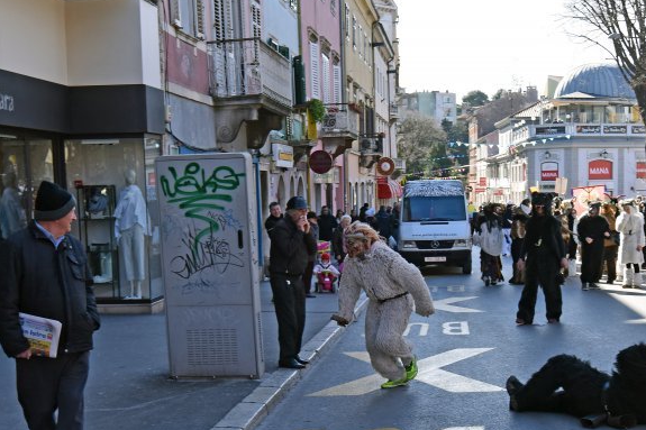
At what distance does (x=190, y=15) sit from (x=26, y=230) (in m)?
12.5

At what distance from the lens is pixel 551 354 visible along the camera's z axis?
10281 mm

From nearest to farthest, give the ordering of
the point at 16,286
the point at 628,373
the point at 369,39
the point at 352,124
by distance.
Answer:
the point at 16,286 < the point at 628,373 < the point at 352,124 < the point at 369,39

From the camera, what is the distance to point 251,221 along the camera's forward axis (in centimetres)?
871

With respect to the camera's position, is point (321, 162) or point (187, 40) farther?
point (321, 162)

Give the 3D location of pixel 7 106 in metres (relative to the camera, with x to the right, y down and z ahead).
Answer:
(-4.35, -1.50, 12.17)

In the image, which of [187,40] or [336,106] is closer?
[187,40]

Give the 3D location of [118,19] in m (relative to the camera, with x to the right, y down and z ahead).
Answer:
(-3.21, -3.06, 13.95)

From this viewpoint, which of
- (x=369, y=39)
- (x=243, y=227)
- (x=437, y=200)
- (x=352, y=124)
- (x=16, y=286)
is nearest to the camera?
(x=16, y=286)

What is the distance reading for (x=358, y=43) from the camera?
46992 mm

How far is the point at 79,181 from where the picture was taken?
14.6 meters

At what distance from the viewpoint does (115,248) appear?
14604 millimetres

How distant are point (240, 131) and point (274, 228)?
11.2 m

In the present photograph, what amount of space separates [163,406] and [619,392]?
369 centimetres

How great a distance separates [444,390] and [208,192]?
294 centimetres

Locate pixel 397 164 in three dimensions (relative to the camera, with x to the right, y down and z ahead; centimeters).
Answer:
(496, -339, 6033)

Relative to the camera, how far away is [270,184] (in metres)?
24.0

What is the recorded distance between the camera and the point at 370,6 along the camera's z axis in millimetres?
50919

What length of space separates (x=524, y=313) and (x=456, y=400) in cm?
521

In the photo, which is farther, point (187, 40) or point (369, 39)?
point (369, 39)

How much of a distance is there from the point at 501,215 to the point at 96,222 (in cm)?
1199

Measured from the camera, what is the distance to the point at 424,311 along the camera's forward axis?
27.1ft

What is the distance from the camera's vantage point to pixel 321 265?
18.1 metres
